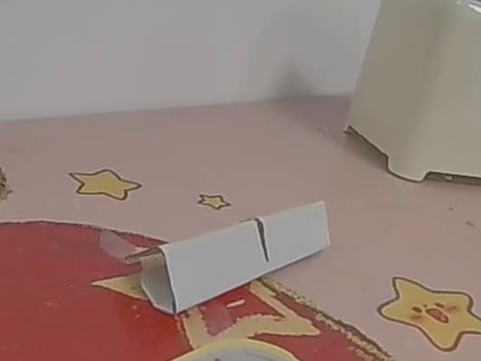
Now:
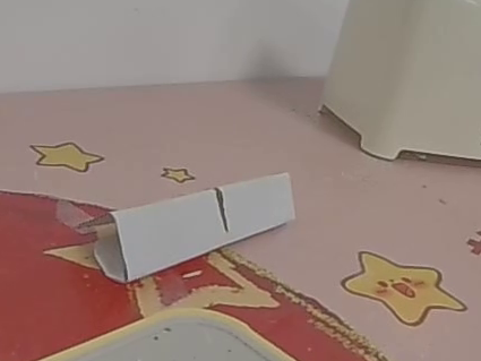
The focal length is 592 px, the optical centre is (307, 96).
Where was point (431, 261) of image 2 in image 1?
[462, 286]
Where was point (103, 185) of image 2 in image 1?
[144, 213]
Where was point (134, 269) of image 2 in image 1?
[182, 300]
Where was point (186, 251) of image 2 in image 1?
[229, 281]
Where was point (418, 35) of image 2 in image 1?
[444, 59]
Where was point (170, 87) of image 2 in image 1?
[199, 110]
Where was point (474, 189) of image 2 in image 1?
out of view
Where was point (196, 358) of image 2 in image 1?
out of view
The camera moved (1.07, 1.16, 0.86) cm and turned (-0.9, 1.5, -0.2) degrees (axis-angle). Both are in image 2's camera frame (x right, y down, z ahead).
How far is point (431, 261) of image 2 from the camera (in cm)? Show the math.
In image 1: (462, 286)
Lens distortion: too large to triangulate
Depth ≈ 31.9 cm
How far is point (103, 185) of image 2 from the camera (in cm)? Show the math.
In image 1: (144, 213)
Lens distortion: too large to triangulate
Depth ≈ 30.9 cm
